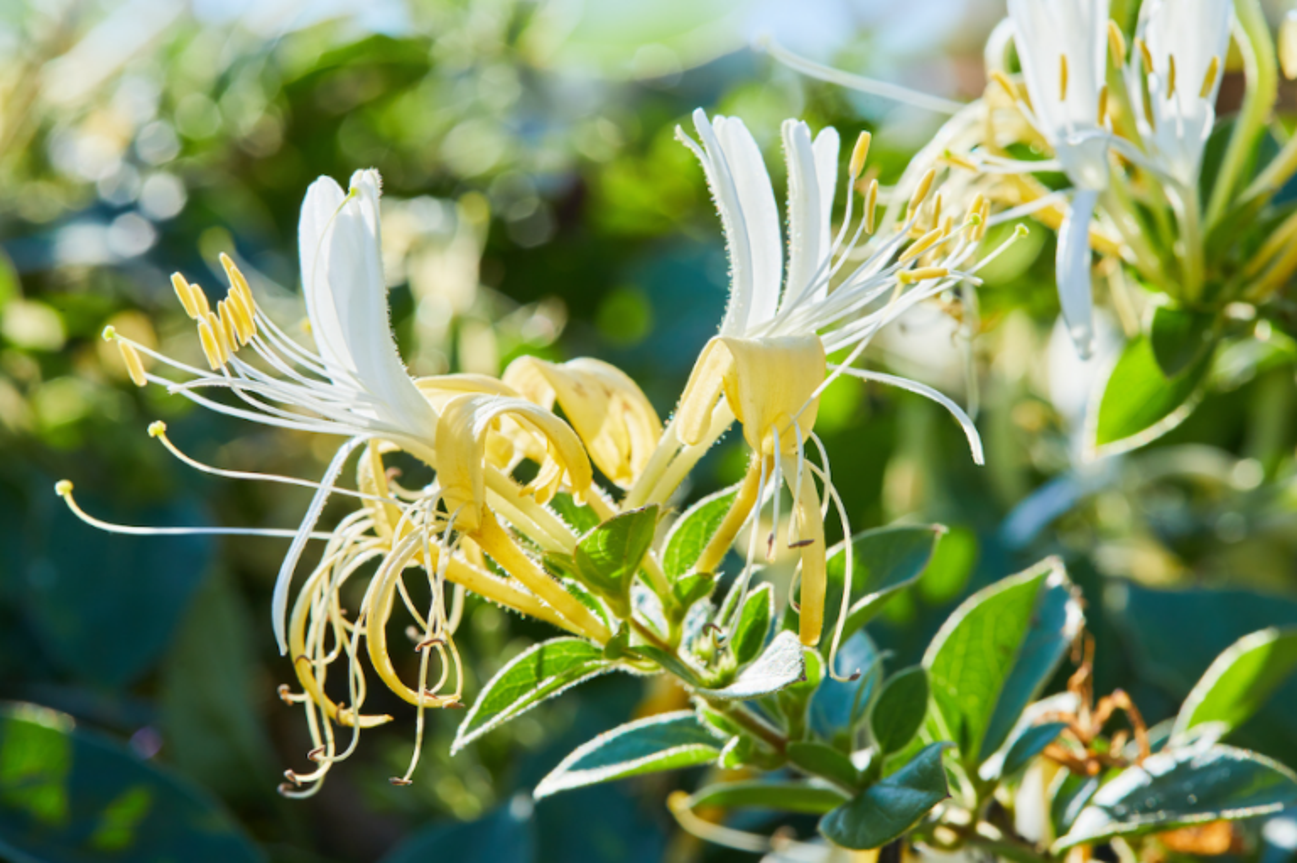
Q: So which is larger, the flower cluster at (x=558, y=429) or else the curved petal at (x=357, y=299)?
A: the flower cluster
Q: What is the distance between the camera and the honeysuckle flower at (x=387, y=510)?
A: approximately 13.7 cm
